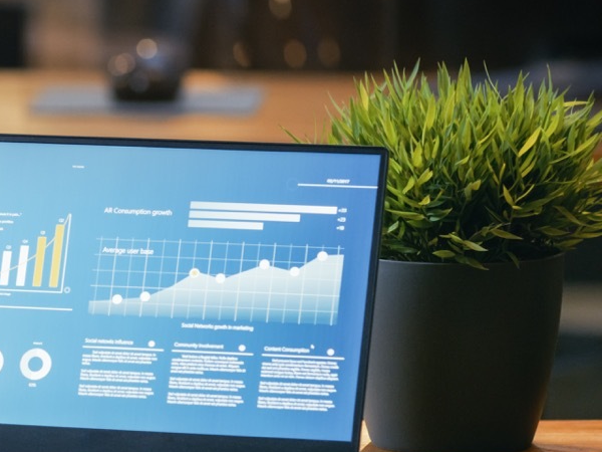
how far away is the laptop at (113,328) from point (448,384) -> 0.21 m.
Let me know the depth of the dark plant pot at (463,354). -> 1.43 m.
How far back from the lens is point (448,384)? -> 1.44 m.
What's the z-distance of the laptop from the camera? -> 1.42 m.
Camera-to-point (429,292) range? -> 1.43 m.
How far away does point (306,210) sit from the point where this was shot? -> 1.41 m.
